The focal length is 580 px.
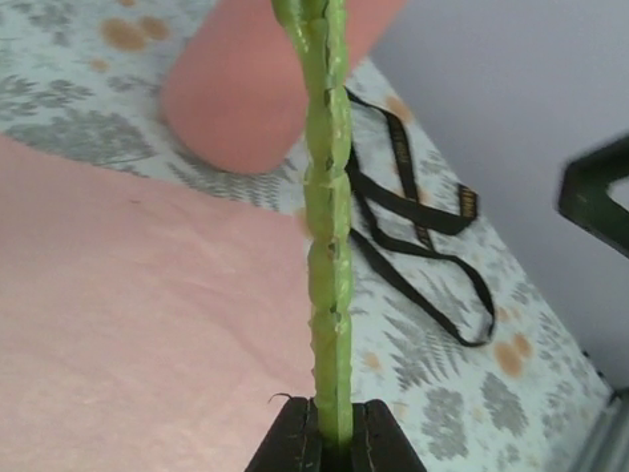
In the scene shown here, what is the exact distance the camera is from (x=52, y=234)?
0.37 metres

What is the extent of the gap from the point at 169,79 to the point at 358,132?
0.828 ft

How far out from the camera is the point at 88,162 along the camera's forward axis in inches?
16.28

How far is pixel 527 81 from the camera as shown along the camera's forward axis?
726 mm

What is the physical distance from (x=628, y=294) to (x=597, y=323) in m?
0.06

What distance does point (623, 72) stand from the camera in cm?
65.5

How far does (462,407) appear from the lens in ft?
1.67

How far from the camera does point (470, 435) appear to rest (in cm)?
49.7

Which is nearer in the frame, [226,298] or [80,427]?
[80,427]

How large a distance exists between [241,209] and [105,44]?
0.18 meters

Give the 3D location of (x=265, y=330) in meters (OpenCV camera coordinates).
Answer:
(-0.036, 0.069, 0.426)

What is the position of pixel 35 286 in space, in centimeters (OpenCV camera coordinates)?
(-16.5, 3.0, 34.3)

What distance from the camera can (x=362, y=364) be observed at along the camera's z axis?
18.35 inches

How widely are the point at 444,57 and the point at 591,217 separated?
68.5cm

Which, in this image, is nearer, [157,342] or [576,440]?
[157,342]

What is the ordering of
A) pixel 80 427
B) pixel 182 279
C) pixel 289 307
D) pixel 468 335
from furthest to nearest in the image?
pixel 468 335, pixel 289 307, pixel 182 279, pixel 80 427

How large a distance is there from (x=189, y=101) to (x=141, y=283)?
0.15 meters

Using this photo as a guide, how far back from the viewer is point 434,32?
0.79 m

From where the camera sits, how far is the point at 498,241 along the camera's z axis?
71.5cm

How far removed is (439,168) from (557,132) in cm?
15.6

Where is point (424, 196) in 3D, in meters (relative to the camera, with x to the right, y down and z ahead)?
(0.129, -0.047, 0.667)

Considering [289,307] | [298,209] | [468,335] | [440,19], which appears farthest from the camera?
[440,19]
